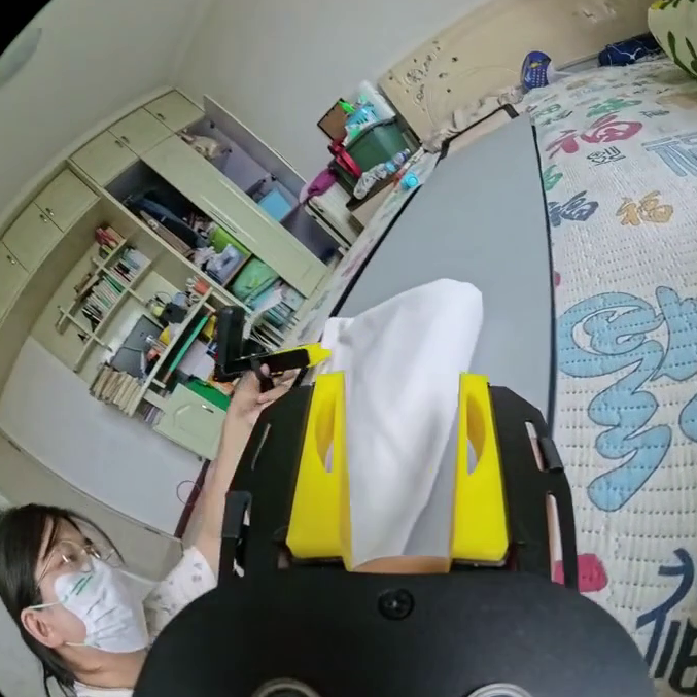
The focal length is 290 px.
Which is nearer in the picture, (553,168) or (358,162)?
(553,168)

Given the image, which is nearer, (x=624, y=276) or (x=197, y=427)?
(x=624, y=276)

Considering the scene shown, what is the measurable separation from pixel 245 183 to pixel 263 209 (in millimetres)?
502

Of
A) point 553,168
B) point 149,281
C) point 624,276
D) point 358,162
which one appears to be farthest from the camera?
point 149,281

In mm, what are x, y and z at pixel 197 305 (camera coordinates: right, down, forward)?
(-1514, -448, 2758)

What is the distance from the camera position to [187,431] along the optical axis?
2.557 m

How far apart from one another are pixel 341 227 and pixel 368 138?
0.935 metres

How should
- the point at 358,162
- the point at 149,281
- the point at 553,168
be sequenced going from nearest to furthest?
the point at 553,168
the point at 358,162
the point at 149,281

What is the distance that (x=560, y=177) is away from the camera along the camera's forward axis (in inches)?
16.32

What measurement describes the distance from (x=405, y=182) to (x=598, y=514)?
160.3 centimetres

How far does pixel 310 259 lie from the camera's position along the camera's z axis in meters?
3.462

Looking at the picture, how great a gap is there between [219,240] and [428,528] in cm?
343.7

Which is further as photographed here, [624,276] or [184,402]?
[184,402]

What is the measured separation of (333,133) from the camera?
8.264ft

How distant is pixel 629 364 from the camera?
17.4 centimetres

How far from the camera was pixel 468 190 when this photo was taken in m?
0.696

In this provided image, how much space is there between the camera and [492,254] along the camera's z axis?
41.5cm

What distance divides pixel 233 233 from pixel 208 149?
1.251 m

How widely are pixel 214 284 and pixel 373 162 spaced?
1869mm

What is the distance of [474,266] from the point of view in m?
0.435

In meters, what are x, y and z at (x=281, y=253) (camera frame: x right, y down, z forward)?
(-0.776, -1.072, 3.253)

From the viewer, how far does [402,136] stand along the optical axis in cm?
216.0

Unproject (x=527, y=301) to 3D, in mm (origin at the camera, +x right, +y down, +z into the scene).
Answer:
(209, -61, 303)
